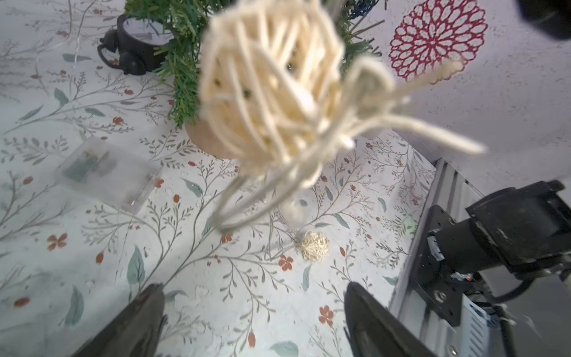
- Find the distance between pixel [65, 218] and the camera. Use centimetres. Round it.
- It's roughly 17 cm from the lens.
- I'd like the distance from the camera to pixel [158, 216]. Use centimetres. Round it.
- 21 cm, roughly.
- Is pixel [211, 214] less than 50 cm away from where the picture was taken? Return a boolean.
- True
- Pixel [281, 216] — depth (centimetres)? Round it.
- The depth is 28 cm.
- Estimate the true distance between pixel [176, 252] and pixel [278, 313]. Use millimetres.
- I'd say 114 mm.
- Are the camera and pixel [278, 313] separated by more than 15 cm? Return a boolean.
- True
